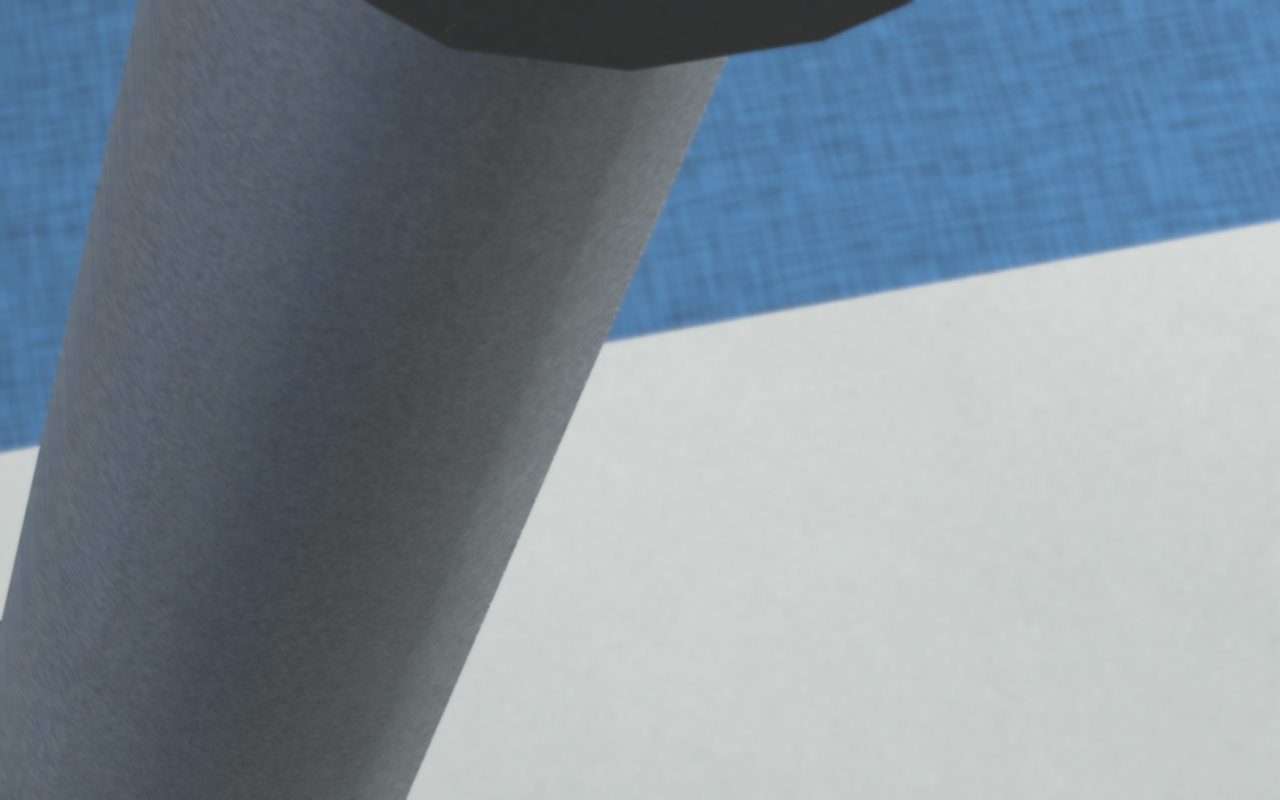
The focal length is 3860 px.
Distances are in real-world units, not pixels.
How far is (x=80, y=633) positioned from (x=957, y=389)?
0.401m

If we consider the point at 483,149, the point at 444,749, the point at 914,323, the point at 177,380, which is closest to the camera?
the point at 483,149

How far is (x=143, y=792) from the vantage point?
0.567 meters

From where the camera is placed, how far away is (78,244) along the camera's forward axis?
204.0cm

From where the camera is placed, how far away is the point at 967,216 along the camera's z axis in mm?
2047

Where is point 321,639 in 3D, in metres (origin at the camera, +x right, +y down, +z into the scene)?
(-0.043, 0.032, 0.524)

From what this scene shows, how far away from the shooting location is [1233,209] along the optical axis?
6.722ft

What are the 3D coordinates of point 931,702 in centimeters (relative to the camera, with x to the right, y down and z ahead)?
(6.6, 6.8, 87.4)

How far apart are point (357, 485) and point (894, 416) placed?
0.432 meters

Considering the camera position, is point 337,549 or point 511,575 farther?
point 511,575

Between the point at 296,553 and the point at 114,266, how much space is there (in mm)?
46

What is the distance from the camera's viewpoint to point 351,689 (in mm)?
541

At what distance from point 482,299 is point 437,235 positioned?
0.62 inches

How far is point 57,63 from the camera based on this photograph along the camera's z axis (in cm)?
209.9

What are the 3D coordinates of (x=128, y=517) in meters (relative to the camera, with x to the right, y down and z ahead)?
(-0.068, 0.016, 0.516)

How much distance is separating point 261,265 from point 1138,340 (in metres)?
0.492

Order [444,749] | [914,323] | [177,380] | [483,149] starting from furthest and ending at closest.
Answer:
[914,323] > [444,749] > [177,380] > [483,149]

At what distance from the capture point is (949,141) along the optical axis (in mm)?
2071

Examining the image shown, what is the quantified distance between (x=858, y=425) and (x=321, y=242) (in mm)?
471

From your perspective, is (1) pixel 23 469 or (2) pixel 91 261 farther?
(1) pixel 23 469

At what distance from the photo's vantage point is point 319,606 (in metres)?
0.517

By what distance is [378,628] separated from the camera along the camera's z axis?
1.728 feet
